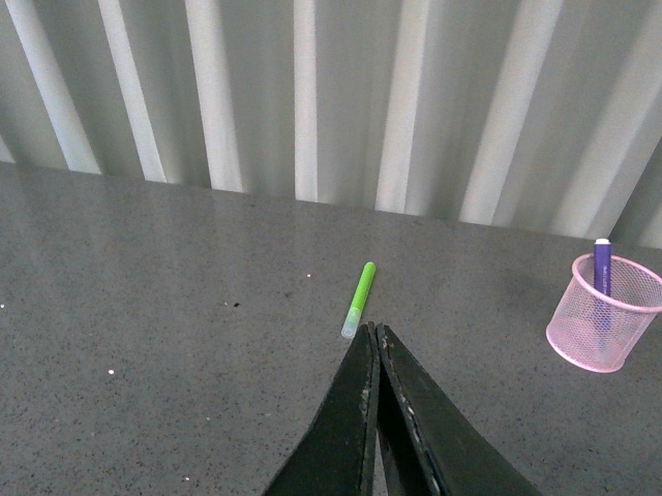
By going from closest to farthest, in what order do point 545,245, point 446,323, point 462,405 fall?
point 462,405 < point 446,323 < point 545,245

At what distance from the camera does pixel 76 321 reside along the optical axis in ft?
1.489

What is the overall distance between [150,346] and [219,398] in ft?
0.344

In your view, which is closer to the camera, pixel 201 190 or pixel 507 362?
pixel 507 362

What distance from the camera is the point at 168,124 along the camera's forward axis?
69.2 centimetres

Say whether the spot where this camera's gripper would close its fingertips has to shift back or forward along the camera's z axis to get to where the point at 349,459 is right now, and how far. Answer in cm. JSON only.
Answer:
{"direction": "back", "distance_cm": 4.2}

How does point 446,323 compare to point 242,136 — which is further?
point 242,136

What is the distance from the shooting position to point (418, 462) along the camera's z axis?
6.4cm

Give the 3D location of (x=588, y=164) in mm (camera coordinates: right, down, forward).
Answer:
(392, -136, 624)

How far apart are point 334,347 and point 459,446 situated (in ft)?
1.261

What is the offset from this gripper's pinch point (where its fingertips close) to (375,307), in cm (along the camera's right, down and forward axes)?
(4.5, 4.3, 39.6)

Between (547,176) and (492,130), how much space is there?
0.450ft

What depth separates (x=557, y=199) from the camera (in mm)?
683

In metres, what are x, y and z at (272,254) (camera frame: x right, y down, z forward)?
(-0.082, 0.001, 0.578)

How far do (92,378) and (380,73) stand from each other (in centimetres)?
52.8

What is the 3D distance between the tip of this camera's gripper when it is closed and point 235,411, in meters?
0.309

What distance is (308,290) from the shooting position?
51.7 centimetres

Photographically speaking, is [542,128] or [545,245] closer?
[542,128]

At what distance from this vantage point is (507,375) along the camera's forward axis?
16.52 inches

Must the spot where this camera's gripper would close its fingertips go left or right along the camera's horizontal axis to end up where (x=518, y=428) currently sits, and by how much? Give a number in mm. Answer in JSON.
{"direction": "right", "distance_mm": 160}

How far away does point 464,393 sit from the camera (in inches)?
15.69

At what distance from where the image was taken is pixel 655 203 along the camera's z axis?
2.144 ft

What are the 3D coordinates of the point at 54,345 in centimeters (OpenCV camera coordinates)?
(-28.7, 9.5, 42.5)

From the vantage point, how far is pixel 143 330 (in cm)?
44.8

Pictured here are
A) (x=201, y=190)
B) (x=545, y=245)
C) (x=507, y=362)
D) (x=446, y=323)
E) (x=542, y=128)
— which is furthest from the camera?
(x=201, y=190)

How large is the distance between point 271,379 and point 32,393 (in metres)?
0.219
